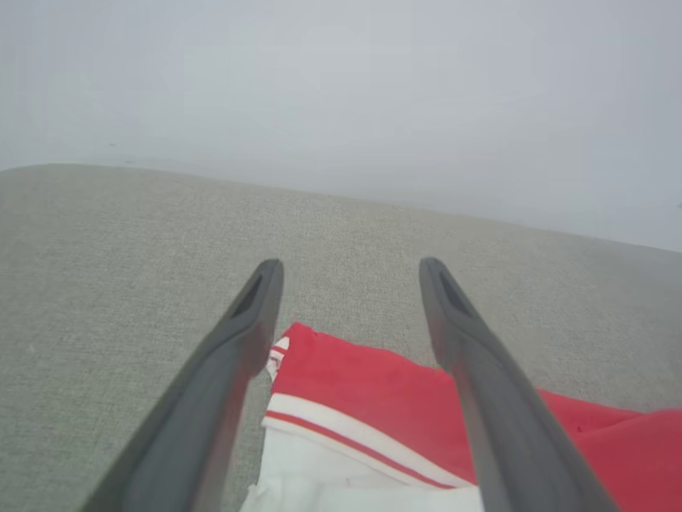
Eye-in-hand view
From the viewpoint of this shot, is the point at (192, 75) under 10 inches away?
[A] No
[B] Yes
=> [A]
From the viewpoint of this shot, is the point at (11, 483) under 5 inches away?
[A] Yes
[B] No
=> [B]
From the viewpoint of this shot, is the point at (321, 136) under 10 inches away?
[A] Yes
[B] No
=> [B]
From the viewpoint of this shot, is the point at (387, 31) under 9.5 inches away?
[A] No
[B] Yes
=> [A]
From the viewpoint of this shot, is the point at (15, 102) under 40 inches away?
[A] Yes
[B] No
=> [A]
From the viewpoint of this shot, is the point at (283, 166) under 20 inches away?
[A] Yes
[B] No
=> [B]
